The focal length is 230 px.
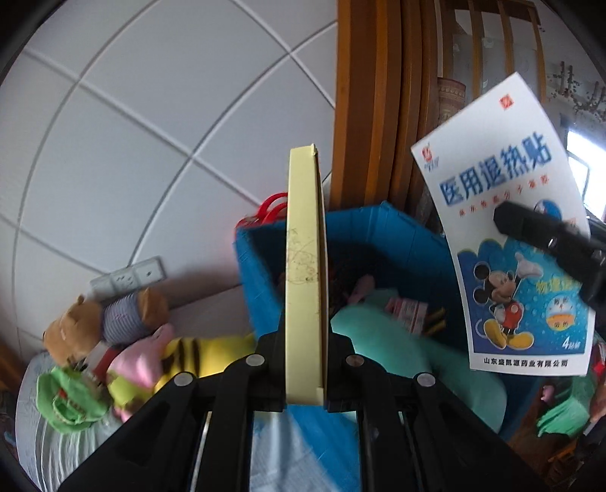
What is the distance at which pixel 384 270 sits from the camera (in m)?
0.629

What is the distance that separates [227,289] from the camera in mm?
791

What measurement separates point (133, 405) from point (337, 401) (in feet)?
1.586

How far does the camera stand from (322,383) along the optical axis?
64mm

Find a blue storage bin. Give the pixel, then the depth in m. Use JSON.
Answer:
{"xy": [398, 231], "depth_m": 0.560}

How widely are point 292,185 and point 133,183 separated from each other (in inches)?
23.30

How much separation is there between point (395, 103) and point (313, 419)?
83.9 centimetres

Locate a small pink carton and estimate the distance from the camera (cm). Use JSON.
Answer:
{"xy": [407, 309], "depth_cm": 46.6}

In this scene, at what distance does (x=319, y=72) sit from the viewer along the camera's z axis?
0.568m

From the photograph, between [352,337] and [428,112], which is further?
[428,112]

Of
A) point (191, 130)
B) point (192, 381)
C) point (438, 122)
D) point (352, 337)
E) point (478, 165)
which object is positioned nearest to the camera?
point (192, 381)

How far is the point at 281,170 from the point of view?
27.32 inches

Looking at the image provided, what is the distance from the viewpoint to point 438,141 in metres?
0.110

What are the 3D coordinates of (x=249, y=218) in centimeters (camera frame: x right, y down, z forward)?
(-15.1, -10.8, 65.3)

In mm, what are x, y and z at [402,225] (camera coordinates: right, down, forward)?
(252, -76, 542)

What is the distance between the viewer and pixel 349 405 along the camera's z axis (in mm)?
65

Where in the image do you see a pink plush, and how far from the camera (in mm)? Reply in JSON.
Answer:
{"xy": [140, 363], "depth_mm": 334}

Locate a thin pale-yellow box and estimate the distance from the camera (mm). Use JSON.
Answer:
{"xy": [305, 273], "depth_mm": 75}

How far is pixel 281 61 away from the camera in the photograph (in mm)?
495

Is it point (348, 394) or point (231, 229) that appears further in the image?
point (231, 229)

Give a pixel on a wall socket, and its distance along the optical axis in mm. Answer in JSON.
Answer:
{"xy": [129, 274], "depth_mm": 551}

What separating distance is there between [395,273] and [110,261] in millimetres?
814

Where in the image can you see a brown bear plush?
[76, 333]
